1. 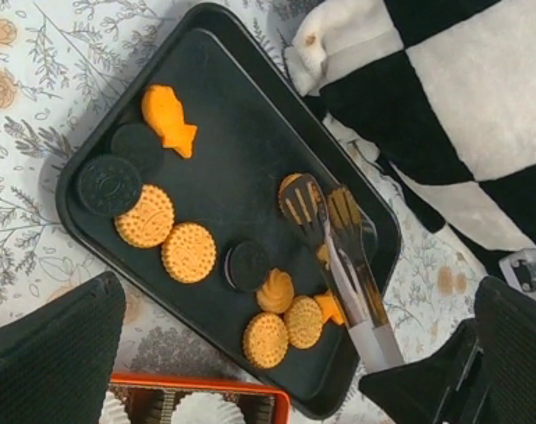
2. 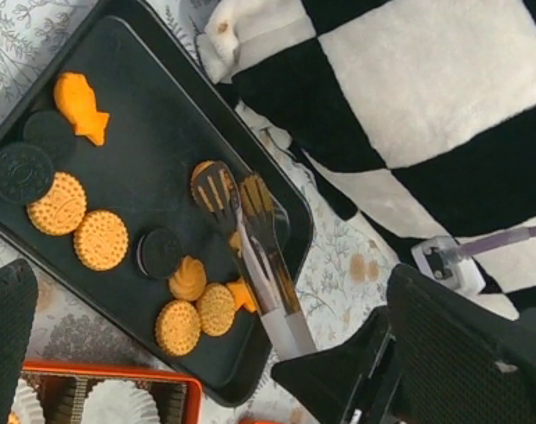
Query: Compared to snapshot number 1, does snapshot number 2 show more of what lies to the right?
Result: yes
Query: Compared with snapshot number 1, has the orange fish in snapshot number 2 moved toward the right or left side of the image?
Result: left
